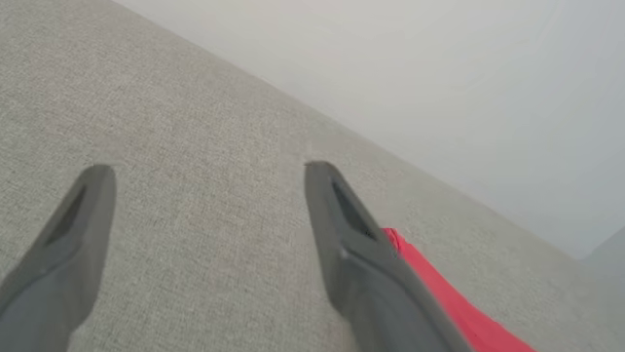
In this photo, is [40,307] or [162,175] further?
[162,175]

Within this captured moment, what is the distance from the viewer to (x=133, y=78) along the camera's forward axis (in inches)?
13.79

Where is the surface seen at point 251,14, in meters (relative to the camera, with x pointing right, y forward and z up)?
(-0.084, 0.662, 0.230)

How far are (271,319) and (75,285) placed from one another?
0.635ft

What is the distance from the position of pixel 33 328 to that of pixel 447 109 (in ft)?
2.407

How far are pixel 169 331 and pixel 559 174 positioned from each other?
738mm

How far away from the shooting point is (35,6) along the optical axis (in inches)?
14.27

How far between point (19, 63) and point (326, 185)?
0.290m

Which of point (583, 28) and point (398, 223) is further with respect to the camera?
point (583, 28)

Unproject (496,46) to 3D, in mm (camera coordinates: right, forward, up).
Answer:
(249, 695, 179)

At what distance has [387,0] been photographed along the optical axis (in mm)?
657

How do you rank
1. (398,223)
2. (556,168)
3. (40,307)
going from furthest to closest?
(556,168) → (398,223) → (40,307)

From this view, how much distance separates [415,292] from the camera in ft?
0.255

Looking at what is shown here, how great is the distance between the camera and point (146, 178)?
0.277 meters

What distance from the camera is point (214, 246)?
271 mm

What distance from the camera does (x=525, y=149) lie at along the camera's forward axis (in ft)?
2.581

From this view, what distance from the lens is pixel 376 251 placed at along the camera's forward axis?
83 millimetres

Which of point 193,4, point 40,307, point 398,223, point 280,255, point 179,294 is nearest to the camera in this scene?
point 40,307

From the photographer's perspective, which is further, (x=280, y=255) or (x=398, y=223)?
(x=398, y=223)

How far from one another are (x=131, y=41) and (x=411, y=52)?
16.64 inches

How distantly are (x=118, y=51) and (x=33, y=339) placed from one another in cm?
35.6

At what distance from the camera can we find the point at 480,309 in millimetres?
372

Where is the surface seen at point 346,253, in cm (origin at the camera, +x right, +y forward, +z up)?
(0.5, 8.3, -1.3)
